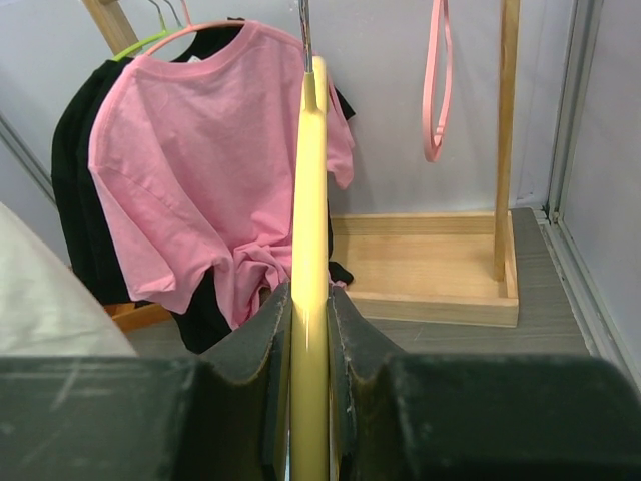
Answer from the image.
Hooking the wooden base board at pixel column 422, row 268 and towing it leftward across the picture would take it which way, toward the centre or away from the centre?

toward the centre

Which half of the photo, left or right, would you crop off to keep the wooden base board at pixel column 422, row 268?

left

